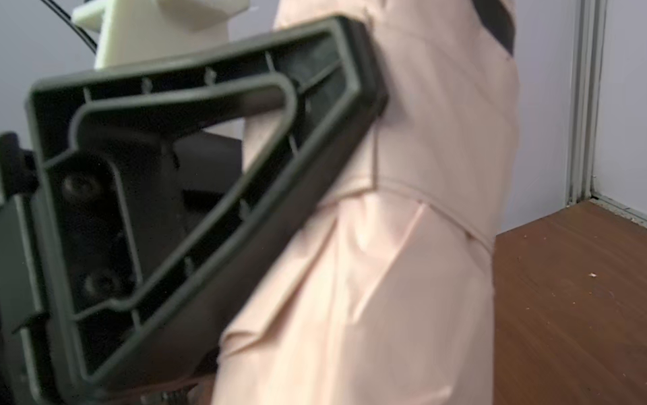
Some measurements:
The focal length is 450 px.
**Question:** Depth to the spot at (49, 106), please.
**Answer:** about 12.0 cm

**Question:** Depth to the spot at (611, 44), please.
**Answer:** about 62.6 cm

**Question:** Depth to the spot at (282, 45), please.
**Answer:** about 9.3 cm

